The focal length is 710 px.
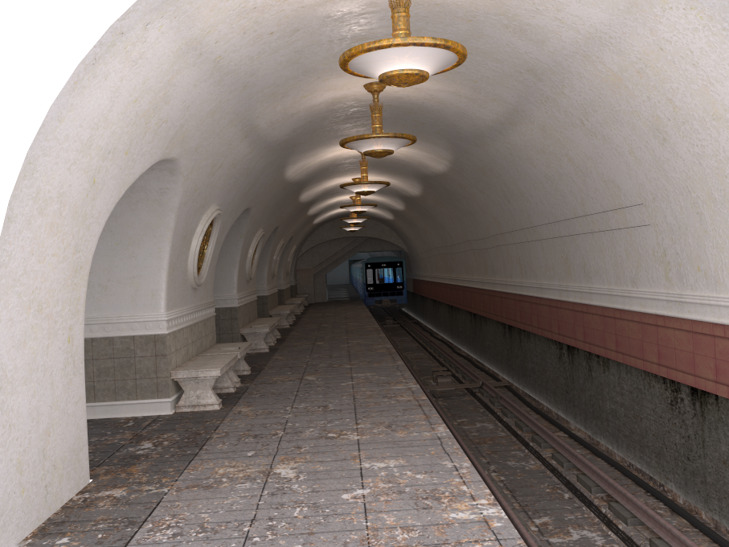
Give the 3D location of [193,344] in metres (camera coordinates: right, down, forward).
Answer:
(-2.43, 1.01, 10.16)

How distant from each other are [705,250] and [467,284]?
1279cm

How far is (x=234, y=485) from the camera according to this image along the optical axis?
5621 millimetres

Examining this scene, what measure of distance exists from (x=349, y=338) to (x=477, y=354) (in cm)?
414

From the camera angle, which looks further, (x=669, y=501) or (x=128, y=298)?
(x=128, y=298)

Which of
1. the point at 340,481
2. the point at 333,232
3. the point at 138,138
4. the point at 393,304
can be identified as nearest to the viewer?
the point at 340,481

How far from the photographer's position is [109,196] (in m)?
5.98

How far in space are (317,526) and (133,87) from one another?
336cm

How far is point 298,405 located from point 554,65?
4.90 metres

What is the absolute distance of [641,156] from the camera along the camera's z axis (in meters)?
7.07

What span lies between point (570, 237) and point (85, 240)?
22.7 ft

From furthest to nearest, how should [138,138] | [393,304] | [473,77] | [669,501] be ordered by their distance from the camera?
1. [393,304]
2. [473,77]
3. [669,501]
4. [138,138]

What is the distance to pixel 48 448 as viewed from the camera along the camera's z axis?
5149 mm

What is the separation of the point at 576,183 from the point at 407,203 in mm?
13115

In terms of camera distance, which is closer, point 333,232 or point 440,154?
point 440,154

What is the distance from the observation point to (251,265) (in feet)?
54.4

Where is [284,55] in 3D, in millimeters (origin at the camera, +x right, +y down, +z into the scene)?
(-790, -2160, 7057)

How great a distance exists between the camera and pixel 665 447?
803 centimetres

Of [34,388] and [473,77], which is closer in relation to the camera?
[34,388]

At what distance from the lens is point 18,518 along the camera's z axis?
4.63 m

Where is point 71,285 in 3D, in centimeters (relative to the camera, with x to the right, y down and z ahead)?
(-229, 10, 559)

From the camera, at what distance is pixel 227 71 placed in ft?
21.5

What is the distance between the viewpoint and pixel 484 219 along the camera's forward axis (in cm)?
1509
